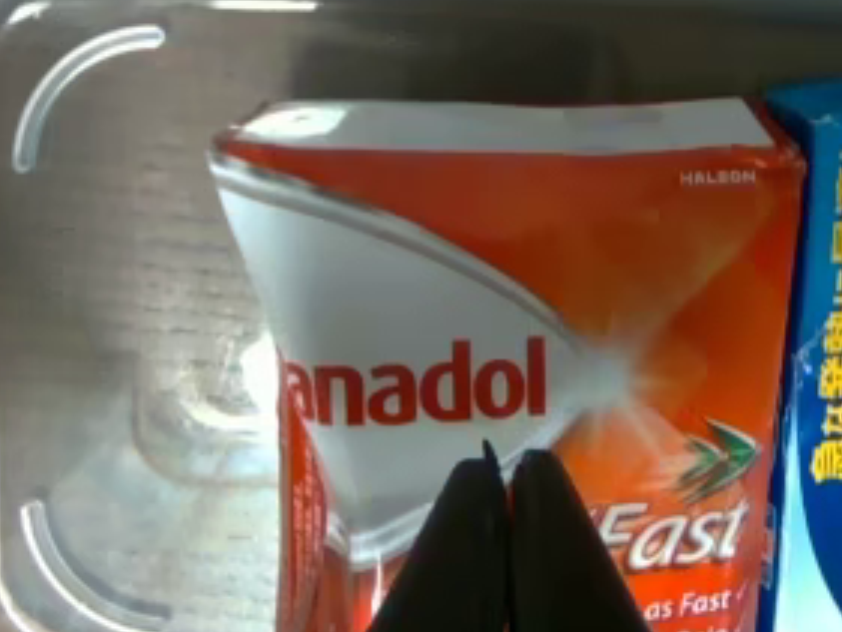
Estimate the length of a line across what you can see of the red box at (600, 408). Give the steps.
True size ≈ 5.9 cm
Opposite edges: (280, 408), (774, 408)
Apparent size = 774 - 280 = 494 px
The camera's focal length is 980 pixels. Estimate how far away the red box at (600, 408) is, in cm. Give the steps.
Distance = focal length * true size / apparent size = 980 * 5.9 / 494 = 11.7 cm
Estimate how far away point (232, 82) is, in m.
0.148
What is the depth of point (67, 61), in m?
0.147
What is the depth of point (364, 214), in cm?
11.0
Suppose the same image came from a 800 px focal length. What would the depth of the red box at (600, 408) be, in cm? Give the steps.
Distance = focal length * true size / apparent size = 800 * 5.9 / 494 = 9.6 cm
